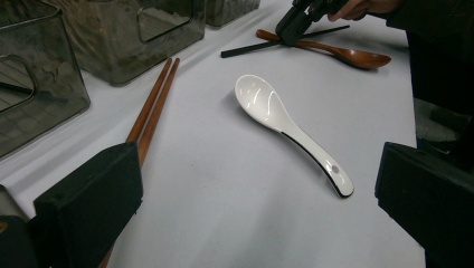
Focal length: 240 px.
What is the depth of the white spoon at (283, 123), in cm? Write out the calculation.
True size ≈ 13.4 cm
Edges: (238, 79), (352, 192)
Size in pixels = √((352 - 238)² + (192 - 79)²) = 161 px
Depth = focal length · true size / size in pixels = 240 · 13.4 / 161 = 20.0 cm
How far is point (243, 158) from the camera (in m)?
0.190
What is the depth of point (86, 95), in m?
0.195
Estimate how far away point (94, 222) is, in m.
0.061
